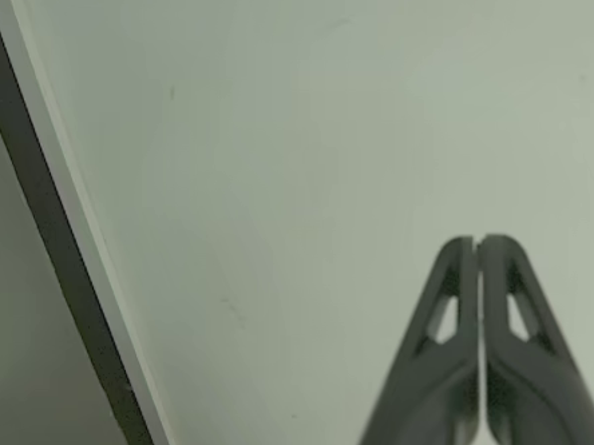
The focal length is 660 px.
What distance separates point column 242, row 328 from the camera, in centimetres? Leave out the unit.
87.6
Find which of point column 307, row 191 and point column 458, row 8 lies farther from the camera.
point column 307, row 191
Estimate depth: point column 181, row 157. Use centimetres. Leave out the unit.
75.7
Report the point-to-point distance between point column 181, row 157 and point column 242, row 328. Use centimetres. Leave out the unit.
24.5
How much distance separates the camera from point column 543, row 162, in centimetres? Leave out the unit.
65.2
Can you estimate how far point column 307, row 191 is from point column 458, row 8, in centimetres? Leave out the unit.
26.3
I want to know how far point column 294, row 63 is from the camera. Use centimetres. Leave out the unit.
66.4
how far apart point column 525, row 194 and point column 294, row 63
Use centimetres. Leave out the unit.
27.8
